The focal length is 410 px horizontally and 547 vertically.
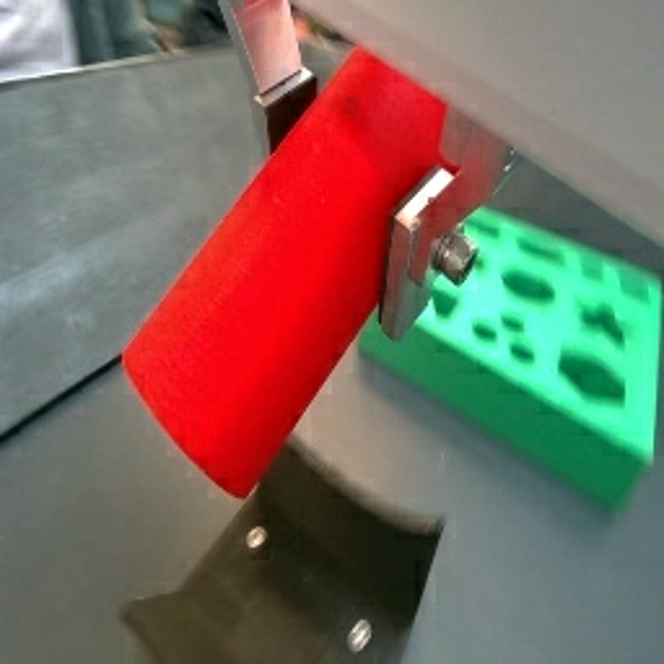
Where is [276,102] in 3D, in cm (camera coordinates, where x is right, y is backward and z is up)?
(-1.7, -14.4, 6.2)

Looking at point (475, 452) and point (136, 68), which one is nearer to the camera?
point (475, 452)

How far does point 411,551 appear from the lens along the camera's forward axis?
21.1cm

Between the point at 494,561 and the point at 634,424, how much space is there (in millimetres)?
127

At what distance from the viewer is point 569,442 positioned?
298 millimetres

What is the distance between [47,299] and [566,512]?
1.398 ft

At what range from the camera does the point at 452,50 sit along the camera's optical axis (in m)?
0.07

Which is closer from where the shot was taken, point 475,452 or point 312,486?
point 312,486

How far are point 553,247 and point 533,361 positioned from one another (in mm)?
181

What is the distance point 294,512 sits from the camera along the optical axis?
26.4cm

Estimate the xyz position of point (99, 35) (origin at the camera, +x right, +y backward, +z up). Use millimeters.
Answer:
(-407, -726, 404)

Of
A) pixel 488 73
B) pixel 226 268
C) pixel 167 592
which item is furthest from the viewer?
pixel 167 592

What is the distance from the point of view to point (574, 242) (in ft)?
1.64

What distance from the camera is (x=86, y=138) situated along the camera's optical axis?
38.7cm

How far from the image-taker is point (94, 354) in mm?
344

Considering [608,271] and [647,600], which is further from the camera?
[608,271]

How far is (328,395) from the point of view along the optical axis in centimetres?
35.6

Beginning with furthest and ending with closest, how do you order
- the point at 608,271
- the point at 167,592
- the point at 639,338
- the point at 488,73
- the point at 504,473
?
the point at 608,271 > the point at 639,338 > the point at 504,473 > the point at 167,592 > the point at 488,73

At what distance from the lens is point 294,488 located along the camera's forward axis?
0.829ft

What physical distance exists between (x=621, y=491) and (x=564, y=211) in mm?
303

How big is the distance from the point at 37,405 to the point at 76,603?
13.4cm

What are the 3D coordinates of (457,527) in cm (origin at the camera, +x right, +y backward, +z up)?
(9.3, -28.1, -10.3)

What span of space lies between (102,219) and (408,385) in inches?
12.09
